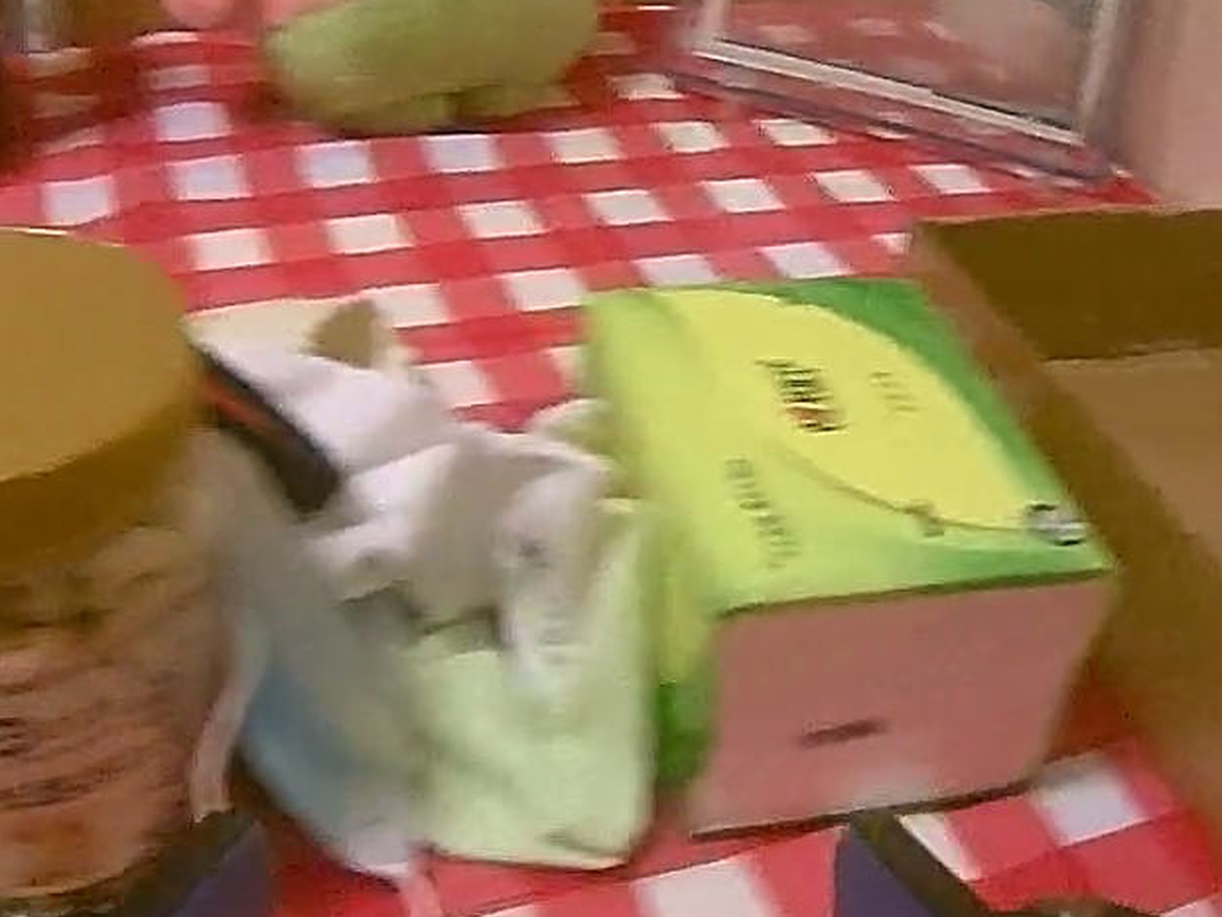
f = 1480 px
**Question:** Could you tell me how long the tissue box at (887,594) is in the real world? A rough figure will do.
**Answer:** Around 14 cm.

**Question:** How do the cardboard box at (1193,363) and the tissue box at (887,594) compare, which is closer to the camera?
**Answer:** The tissue box.

**Question:** Distance, the tissue box at (887,594) to the cardboard box at (1193,363)? A rough figure will do.
**Answer:** Around 31 cm.

